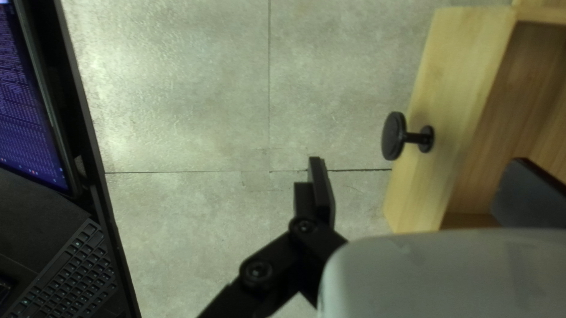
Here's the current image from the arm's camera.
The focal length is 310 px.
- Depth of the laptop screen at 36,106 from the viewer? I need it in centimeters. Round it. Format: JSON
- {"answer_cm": 28}
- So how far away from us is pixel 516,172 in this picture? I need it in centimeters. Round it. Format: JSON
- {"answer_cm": 14}
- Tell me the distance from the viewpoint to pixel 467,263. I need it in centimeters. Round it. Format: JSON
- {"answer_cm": 7}
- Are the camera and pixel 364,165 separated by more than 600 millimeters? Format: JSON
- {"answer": false}
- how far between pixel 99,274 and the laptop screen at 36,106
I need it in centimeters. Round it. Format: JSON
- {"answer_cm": 42}
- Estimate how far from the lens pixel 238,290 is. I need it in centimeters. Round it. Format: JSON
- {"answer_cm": 9}
